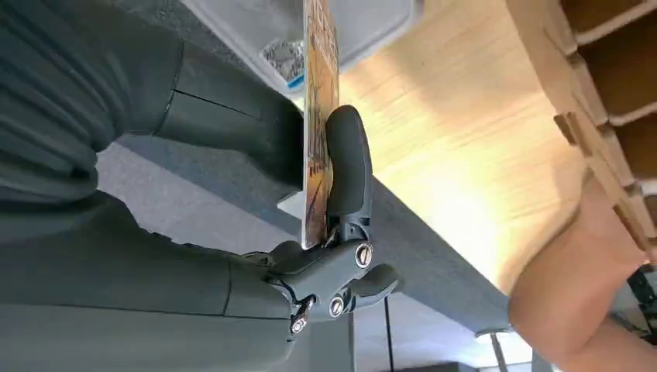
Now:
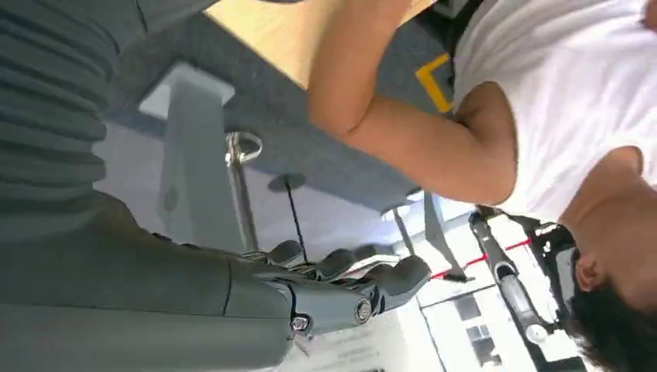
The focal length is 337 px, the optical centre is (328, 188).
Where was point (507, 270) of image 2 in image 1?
out of view
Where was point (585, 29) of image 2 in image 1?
out of view
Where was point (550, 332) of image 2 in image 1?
out of view
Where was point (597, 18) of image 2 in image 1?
out of view
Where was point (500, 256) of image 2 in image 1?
out of view
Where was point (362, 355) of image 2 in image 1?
out of view
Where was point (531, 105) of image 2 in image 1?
out of view
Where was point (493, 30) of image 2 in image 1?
out of view
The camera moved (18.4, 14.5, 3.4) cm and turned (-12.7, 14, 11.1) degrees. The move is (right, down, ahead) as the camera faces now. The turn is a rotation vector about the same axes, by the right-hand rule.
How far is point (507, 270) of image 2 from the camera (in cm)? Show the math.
Match in image 1: out of view, so can't triangulate
Depth by eye ≈ 151.6 cm
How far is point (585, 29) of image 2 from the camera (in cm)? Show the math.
Match in image 1: out of view, so can't triangulate
Depth by eye ≈ 48.4 cm
